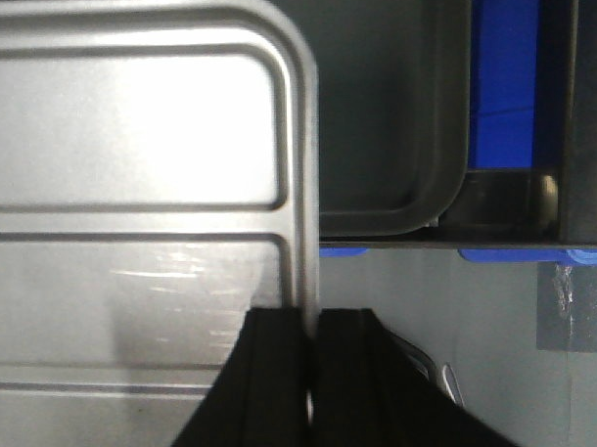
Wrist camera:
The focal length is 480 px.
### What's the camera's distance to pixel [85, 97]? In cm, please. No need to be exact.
14 centimetres

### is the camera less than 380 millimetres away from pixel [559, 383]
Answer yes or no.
no

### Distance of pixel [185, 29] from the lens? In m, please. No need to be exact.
0.12 metres

